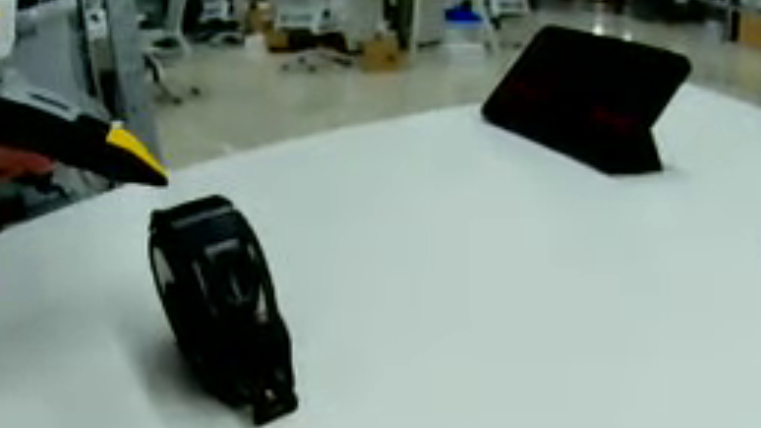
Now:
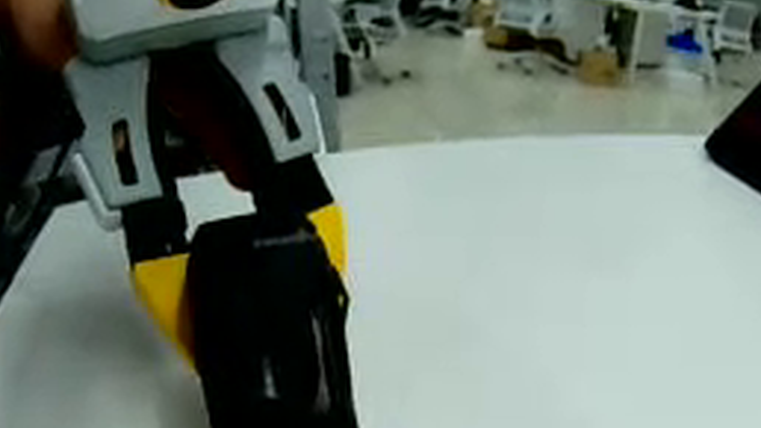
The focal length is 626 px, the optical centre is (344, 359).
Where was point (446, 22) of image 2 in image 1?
[226, 33]
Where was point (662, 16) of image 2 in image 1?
out of view
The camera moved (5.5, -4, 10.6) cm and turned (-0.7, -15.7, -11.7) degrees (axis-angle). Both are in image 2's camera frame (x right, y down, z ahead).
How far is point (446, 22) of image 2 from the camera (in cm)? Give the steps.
Same point in image 1: (226, 33)
Lens distortion: too large to triangulate
Depth by eye ≈ 491.5 cm
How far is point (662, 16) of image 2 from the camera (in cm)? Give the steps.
Same point in image 1: out of view, so can't triangulate
Depth by eye ≈ 361.6 cm
